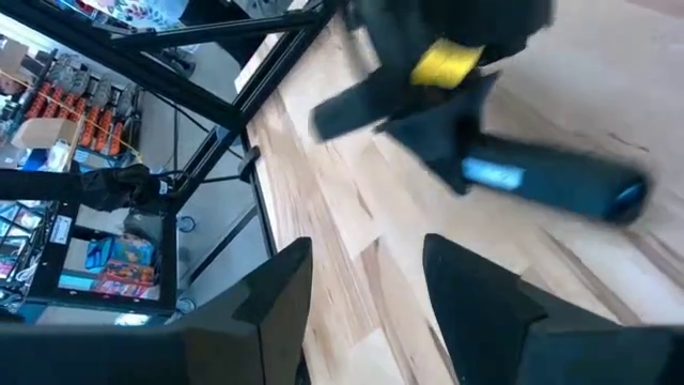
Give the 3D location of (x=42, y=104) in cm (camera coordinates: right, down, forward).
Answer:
(-264.8, -78.2, 305.8)

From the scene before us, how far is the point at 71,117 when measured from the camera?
123.69 inches

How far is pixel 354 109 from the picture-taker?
0.603 ft

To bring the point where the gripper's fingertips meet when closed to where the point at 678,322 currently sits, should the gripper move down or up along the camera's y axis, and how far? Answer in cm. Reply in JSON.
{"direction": "down", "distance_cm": 5.0}

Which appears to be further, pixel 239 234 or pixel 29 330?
pixel 239 234

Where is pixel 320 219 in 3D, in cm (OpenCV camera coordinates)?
(-2.3, 3.2, 40.3)

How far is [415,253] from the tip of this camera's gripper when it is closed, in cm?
20.3

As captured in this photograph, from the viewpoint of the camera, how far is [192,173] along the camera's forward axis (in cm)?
65.2

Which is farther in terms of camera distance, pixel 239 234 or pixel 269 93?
pixel 239 234

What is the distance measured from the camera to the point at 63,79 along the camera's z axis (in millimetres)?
3333

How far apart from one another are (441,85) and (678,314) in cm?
17.6

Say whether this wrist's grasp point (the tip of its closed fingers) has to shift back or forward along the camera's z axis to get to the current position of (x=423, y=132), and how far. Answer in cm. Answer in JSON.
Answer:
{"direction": "forward", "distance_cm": 12.3}

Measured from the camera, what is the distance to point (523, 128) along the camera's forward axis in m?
0.27

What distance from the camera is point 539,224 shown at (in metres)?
0.24

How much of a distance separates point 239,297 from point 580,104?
0.28m

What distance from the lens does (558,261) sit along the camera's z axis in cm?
22.6

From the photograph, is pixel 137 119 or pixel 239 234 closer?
pixel 239 234

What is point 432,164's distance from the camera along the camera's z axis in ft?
0.82

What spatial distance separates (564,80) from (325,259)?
270 mm

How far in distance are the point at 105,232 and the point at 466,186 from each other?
2.57 meters

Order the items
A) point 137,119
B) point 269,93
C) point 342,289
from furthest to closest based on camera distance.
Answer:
point 137,119 > point 269,93 > point 342,289

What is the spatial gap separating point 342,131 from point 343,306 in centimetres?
20.0

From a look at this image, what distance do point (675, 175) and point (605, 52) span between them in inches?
4.16

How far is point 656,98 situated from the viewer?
0.22 m

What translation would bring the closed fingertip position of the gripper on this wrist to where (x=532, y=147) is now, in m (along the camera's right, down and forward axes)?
(0.116, -0.048, 0.118)

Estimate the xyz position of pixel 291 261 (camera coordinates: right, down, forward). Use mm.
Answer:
(-11, 16, 81)

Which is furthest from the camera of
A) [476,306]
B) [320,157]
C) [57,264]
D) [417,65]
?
[57,264]
